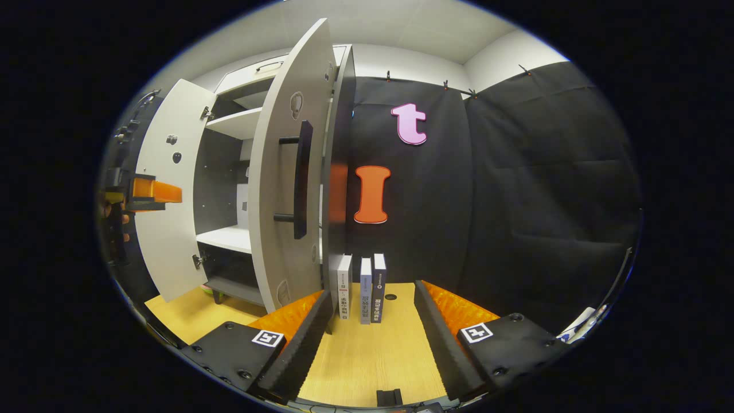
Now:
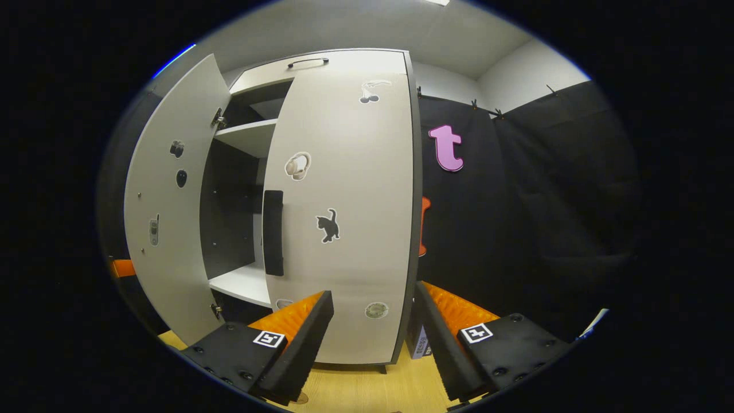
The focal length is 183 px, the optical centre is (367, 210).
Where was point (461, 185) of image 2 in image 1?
[423, 157]
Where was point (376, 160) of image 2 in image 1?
hidden
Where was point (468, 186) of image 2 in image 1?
[431, 158]
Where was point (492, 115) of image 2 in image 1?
[465, 94]
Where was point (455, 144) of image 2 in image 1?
[419, 120]
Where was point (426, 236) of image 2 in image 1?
[387, 203]
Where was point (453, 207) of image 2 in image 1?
[415, 179]
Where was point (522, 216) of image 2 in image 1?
[490, 190]
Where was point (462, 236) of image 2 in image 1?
[425, 206]
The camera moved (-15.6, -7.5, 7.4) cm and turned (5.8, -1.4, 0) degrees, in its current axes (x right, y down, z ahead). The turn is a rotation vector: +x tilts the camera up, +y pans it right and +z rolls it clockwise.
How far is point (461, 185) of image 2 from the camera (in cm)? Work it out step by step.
Same point in image 1: (423, 157)
Lens distortion: too large to triangulate
Estimated depth ≈ 82.4 cm
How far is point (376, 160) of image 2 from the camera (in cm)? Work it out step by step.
Same point in image 1: hidden, so can't triangulate
Estimated depth ≈ 30.0 cm
